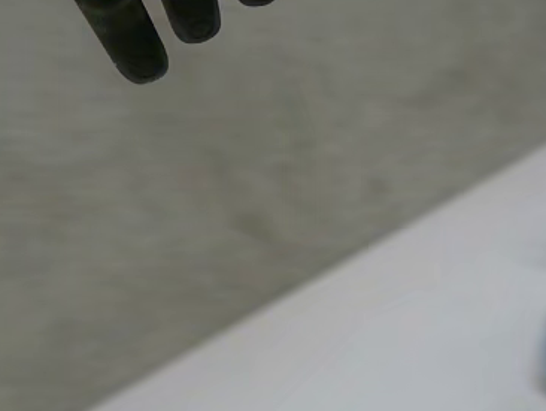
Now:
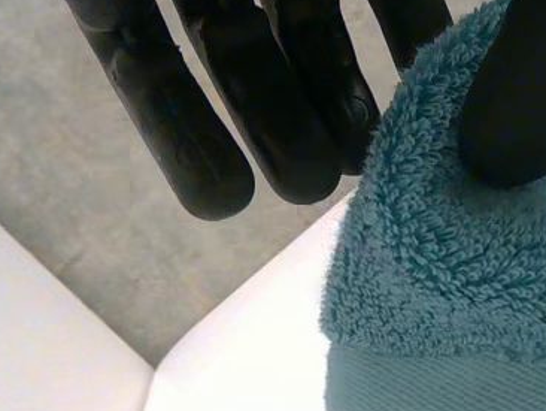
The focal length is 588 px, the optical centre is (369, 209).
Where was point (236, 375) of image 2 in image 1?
out of view
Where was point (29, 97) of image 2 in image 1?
out of view
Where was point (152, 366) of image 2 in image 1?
out of view
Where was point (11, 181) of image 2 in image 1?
out of view
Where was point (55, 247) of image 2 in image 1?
out of view
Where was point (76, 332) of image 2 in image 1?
out of view
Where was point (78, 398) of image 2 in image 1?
out of view
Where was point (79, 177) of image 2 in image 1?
out of view
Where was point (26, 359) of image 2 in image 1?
out of view
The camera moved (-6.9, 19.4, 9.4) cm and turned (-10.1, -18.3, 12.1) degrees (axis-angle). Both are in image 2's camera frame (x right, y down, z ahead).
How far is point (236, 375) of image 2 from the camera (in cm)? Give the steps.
Match in image 1: out of view, so can't triangulate
Depth: about 45.3 cm
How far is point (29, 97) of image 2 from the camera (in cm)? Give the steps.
Match in image 1: out of view, so can't triangulate
Depth: about 57.0 cm
